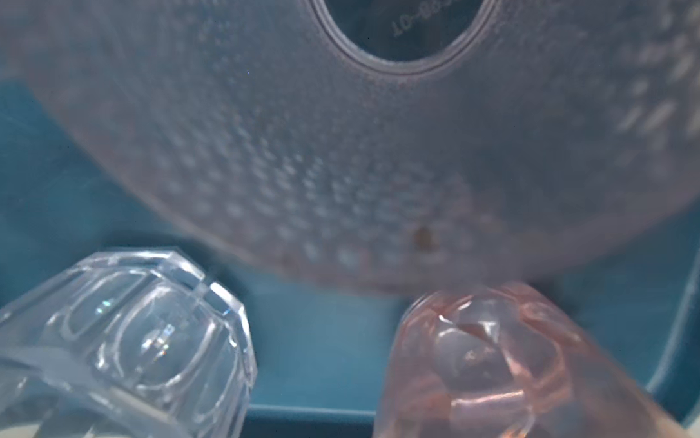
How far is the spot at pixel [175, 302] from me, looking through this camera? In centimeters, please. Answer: 13.0 centimeters
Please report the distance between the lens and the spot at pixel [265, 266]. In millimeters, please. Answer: 131 millimeters
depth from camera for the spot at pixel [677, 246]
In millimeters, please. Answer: 123 millimeters
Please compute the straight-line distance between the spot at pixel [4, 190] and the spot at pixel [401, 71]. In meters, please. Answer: 0.126 meters
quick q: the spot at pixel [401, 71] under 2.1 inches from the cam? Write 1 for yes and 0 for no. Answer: 0
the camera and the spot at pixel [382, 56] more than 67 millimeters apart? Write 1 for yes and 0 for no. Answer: 1
